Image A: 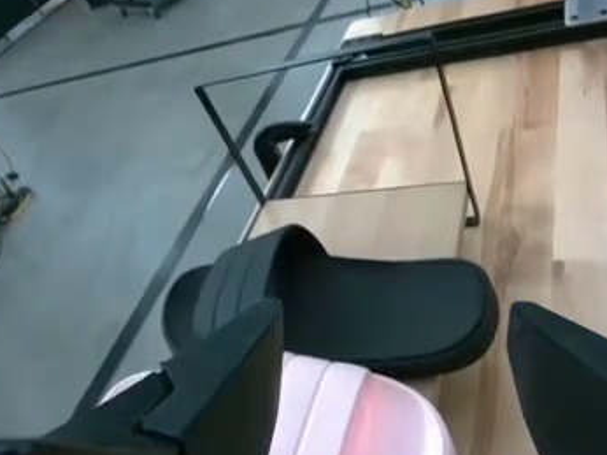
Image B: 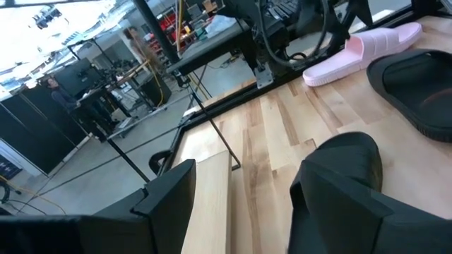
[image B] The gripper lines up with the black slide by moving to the right.
